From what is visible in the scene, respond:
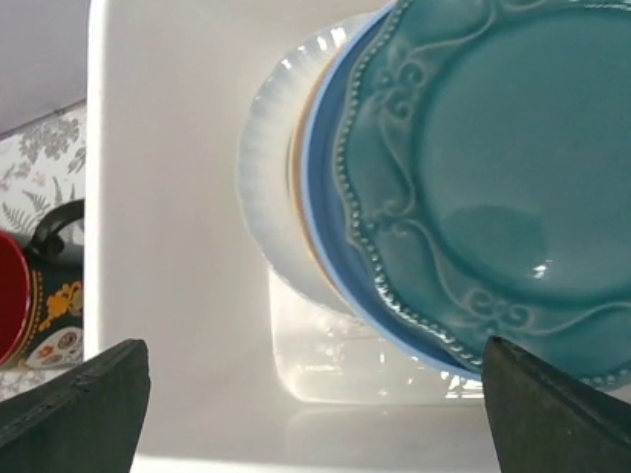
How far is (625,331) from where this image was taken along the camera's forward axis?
9.16 inches

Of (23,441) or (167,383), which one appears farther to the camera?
(167,383)

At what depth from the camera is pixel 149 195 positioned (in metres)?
0.330

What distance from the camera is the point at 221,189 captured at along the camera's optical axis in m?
0.386

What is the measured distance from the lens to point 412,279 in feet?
0.862

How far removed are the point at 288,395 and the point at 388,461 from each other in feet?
0.617

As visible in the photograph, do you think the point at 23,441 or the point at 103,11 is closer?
the point at 23,441

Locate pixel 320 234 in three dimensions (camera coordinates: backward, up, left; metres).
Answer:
(-0.272, 0.000, -0.002)

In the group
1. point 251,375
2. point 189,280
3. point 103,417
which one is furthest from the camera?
point 251,375

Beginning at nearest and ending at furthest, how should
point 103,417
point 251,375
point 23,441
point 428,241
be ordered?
point 23,441 → point 103,417 → point 428,241 → point 251,375

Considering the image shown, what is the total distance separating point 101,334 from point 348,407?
0.175m

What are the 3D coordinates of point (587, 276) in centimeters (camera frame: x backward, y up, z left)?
(-24.7, -1.7, -11.3)

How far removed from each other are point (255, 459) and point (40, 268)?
0.800 feet

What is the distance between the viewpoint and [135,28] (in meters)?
0.335

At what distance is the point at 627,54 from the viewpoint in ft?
0.848

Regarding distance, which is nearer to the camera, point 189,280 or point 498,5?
point 498,5

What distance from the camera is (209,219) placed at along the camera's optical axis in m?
0.371

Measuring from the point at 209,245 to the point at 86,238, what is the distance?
0.270 feet

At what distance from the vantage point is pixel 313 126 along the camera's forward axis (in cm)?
28.4

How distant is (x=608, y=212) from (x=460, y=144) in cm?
7.0

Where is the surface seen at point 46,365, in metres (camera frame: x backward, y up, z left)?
(-0.439, -0.095, 0.199)

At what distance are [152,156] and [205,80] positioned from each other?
7.1cm

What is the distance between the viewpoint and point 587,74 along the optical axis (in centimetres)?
26.4
